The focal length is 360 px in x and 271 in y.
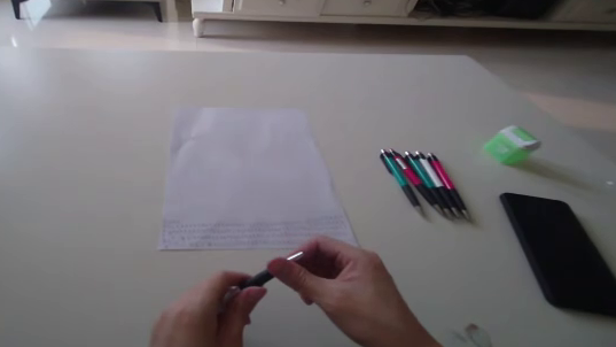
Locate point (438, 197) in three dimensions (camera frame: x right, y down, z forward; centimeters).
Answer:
(15.6, 3.5, 51.4)

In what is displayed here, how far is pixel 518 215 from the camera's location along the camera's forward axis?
1.697ft

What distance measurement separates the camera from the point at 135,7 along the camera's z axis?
4.787ft

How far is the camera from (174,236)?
0.385 m

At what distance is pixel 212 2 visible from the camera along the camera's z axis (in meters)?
1.429

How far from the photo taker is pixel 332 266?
322 mm

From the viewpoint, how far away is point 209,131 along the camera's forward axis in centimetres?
50.6

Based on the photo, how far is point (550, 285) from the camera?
1.507ft

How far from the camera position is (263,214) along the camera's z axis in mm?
431

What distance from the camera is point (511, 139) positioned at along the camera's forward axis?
57.4cm
